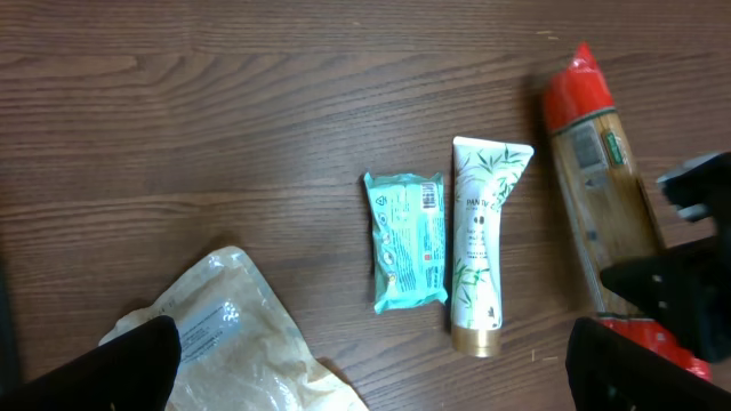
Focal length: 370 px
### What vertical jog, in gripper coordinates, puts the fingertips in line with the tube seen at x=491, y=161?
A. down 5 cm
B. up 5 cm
A.

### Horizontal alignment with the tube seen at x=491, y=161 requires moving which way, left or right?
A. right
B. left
A.

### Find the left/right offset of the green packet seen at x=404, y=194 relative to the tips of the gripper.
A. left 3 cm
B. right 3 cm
B.

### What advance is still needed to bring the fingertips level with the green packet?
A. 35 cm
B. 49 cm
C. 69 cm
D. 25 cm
D.

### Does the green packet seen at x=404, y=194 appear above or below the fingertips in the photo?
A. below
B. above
B.

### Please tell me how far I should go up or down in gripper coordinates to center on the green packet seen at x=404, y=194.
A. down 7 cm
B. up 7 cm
A.

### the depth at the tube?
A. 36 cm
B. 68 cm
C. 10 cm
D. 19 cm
A.

